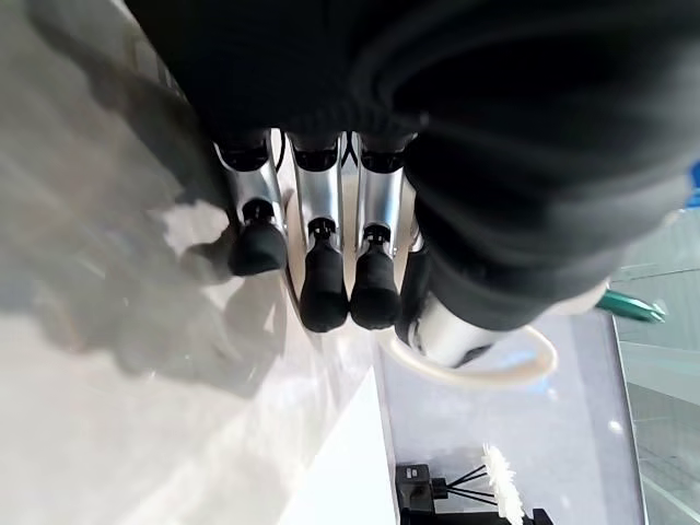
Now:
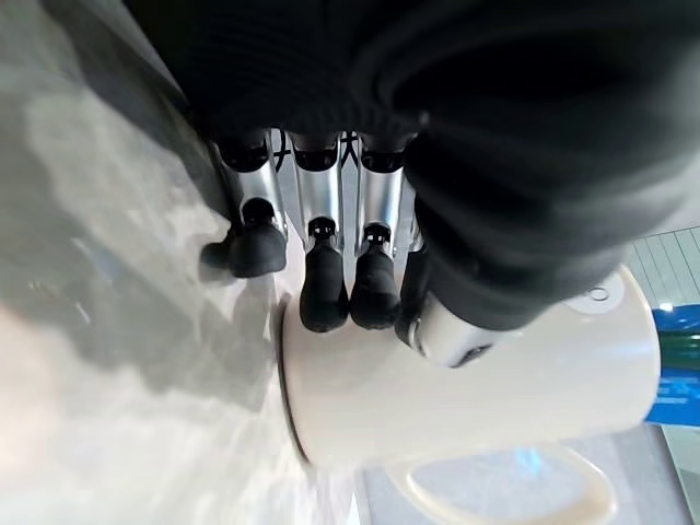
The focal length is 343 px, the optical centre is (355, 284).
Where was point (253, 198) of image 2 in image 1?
on the gripper
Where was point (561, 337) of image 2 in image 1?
hidden
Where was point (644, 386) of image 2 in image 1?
hidden
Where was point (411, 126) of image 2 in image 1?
on the gripper
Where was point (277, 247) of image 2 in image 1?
on the gripper
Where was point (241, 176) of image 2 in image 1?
on the gripper
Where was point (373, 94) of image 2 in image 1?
on the gripper
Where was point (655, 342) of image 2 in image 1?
hidden
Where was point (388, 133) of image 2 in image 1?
on the gripper
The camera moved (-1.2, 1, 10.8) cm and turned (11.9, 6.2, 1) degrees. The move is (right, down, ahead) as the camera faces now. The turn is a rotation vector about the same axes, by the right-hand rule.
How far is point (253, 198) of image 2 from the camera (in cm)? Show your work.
In image 1: it moves with the camera, so can't triangulate
Depth by eye ≈ 11.9 cm
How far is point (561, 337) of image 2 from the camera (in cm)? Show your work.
In image 1: hidden, so can't triangulate
Depth by eye ≈ 14.1 cm
